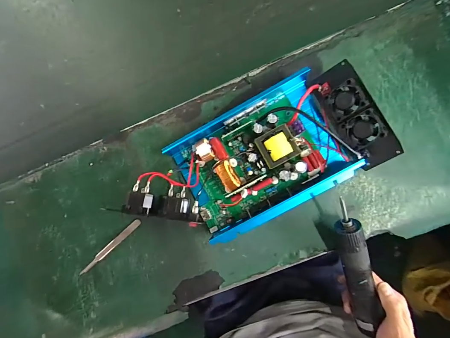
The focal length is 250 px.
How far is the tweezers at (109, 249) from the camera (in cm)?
39.6
